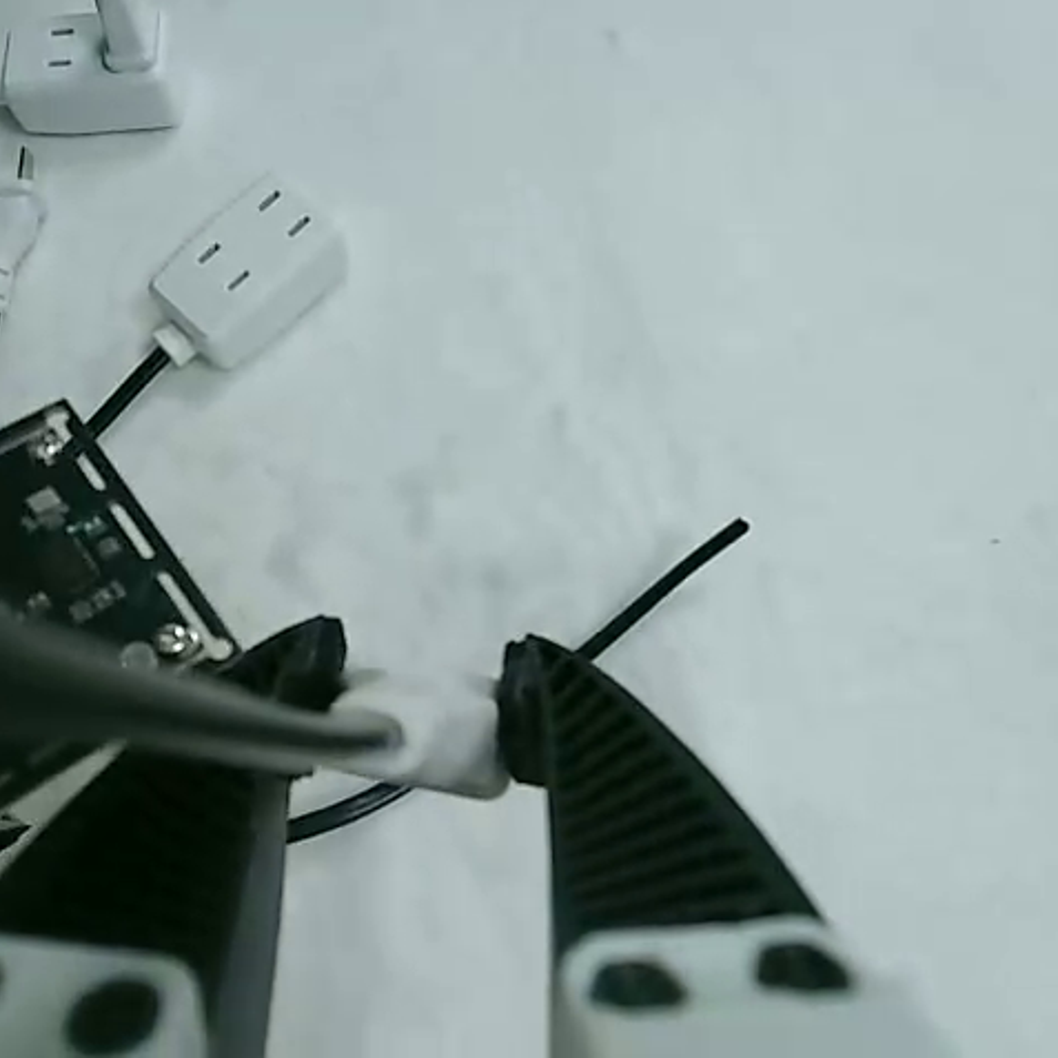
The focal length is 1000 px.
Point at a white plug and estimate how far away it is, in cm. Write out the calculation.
Position in the image: (85, 72)
Edges: (3, 70), (165, 58)
Apparent span = sqrt((165 - 3)**2 + (70 - 58)**2) = 162 px
Real span ~ 4.7 cm
Distance = focal length * real span / apparent span = 1000 * 4.7 / 162 = 29.0 cm
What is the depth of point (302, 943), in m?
0.223
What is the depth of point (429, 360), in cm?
27.1
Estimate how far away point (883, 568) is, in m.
0.241
